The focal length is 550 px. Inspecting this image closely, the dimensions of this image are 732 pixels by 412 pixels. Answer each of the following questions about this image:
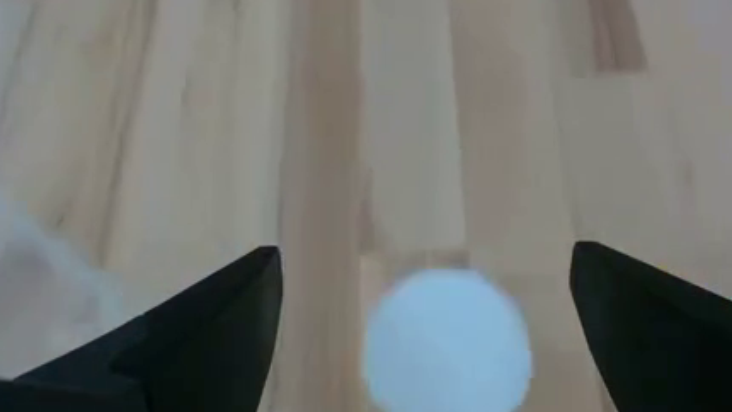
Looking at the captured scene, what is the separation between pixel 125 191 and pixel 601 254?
0.713 feet

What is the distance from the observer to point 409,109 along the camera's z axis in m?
0.250

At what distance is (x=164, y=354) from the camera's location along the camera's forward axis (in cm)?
6.5

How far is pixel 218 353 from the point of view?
77mm

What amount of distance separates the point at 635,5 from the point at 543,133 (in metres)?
0.084

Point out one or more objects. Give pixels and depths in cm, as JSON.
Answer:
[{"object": "round white cap", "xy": [448, 354], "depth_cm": 14.8}]

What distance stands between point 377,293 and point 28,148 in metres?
0.185

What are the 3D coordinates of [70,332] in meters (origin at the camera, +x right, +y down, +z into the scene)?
(-0.122, 0.052, 0.231)

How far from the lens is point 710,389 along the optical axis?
68mm

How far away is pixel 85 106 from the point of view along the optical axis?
0.272 metres

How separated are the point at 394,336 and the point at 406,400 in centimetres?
1.7

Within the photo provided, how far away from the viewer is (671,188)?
22.3 cm

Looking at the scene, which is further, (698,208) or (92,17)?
(92,17)

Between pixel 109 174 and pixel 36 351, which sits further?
pixel 109 174

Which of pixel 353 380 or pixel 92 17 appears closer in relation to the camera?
pixel 353 380

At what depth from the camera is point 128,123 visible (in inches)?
10.43

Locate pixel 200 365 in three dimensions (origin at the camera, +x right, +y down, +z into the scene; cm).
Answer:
(-2.1, 2.0, 7.2)

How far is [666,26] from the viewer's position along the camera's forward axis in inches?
9.84
